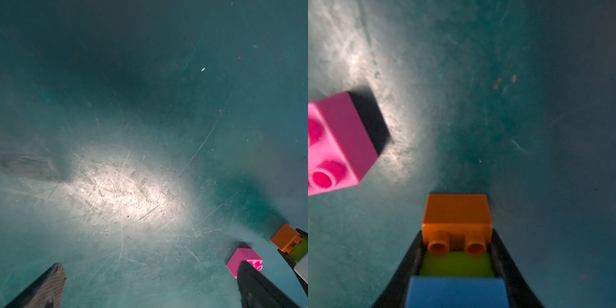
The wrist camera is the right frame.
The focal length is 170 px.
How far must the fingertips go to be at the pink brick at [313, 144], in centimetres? Roughly 8.2cm
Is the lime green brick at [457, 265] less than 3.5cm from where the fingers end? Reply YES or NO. YES
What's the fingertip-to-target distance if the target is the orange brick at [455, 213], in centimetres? Roughly 2.8cm
